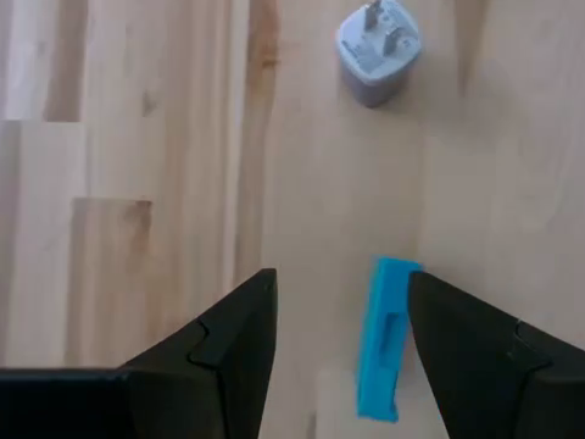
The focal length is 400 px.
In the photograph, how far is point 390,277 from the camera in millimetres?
161

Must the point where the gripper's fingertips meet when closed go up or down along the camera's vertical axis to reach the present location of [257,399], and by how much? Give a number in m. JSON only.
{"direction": "down", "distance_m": 0.017}

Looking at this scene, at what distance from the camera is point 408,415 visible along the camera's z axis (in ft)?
0.58

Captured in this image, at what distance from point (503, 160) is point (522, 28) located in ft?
0.21

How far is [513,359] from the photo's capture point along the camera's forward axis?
59 mm

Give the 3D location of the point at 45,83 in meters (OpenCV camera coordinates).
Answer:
(-0.128, -0.070, 0.207)

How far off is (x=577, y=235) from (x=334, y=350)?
123mm

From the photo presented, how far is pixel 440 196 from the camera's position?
182 millimetres

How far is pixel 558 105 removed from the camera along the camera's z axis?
0.586ft

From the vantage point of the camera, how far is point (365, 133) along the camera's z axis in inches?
7.38

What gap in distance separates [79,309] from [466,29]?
0.23 meters

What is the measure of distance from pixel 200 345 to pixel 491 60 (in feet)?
0.62

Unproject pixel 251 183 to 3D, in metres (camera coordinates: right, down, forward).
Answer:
(-0.020, -0.017, 0.192)

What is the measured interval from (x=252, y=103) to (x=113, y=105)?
7.1 cm

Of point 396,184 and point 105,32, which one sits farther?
point 105,32

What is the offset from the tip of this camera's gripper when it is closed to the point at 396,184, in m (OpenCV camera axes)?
(0.036, -0.036, 0.075)

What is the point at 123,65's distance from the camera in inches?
7.99

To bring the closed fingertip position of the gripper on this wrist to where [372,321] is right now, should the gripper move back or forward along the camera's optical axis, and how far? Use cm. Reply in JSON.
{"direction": "forward", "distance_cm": 5.1}

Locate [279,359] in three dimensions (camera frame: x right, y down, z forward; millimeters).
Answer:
(-6, 66, 185)

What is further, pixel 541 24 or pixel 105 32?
pixel 105 32

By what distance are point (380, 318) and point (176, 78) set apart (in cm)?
15.1

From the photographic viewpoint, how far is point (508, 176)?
0.588 feet

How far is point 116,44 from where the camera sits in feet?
0.67

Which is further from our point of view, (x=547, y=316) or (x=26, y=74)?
(x=26, y=74)

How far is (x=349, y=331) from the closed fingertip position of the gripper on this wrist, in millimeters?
81
